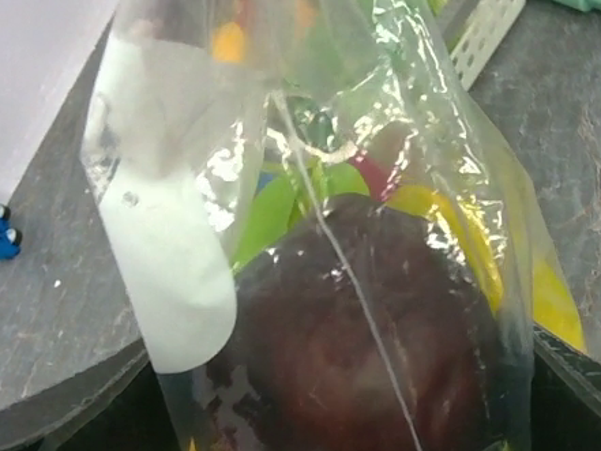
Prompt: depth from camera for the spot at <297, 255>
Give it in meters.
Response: That's 0.102 meters.

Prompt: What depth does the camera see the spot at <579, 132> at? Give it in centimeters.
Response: It's 36.6 centimeters away.

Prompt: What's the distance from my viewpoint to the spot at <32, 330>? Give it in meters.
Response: Looks like 0.563 meters.

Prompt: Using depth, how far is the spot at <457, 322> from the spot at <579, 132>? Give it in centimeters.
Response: ~31.5 centimeters

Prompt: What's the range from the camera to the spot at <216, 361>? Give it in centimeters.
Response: About 10.2 centimeters from the camera.

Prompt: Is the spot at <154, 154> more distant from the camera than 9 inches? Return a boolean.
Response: false

